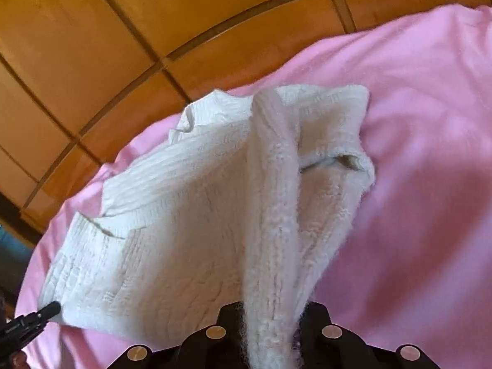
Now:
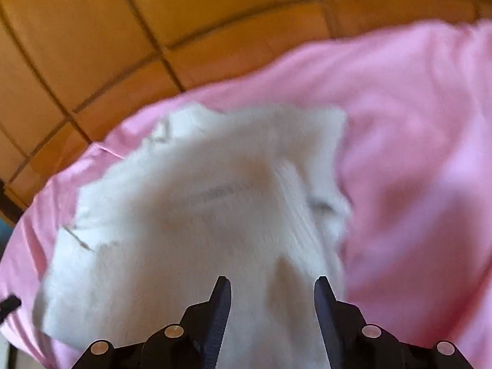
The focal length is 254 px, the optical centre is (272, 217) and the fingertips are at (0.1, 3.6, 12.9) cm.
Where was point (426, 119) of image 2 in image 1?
[462, 116]
